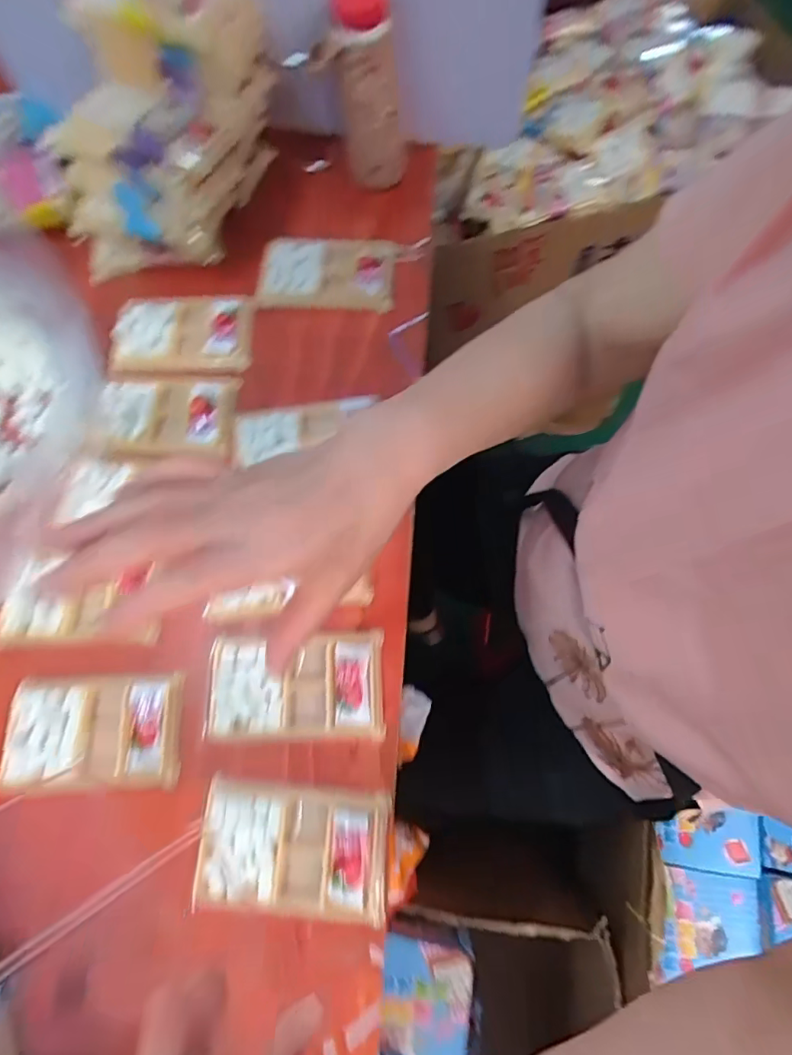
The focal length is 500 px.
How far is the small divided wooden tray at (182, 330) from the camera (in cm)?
49.6
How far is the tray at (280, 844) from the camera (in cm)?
35.7
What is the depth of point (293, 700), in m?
0.384
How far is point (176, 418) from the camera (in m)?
0.460
